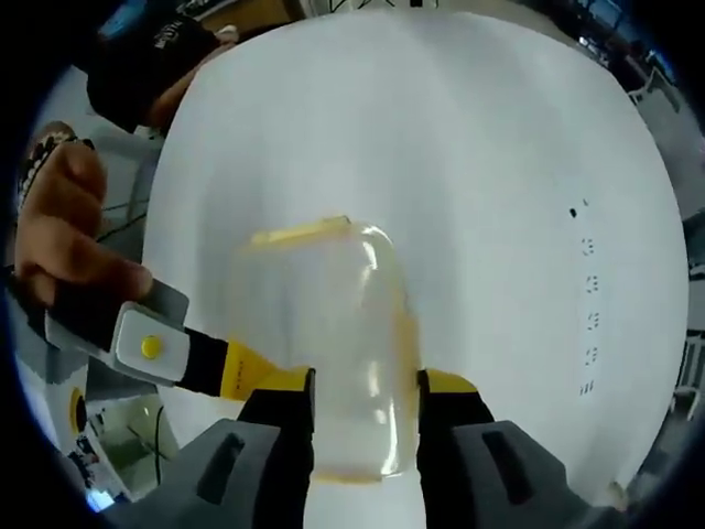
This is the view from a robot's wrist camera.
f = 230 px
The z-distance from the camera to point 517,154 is 7.4in.
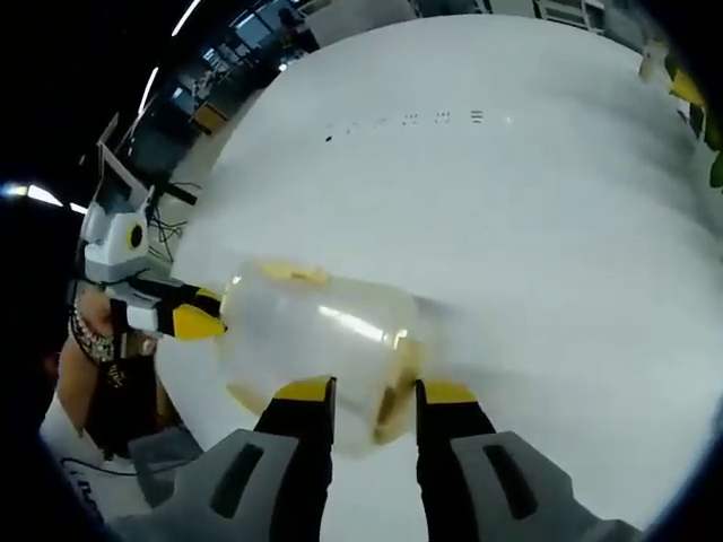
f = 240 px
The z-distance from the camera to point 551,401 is 4.9in.
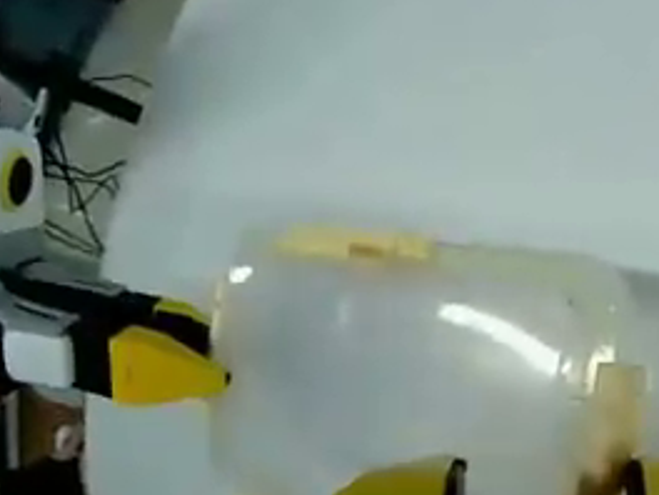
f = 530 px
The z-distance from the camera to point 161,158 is 22.7in.
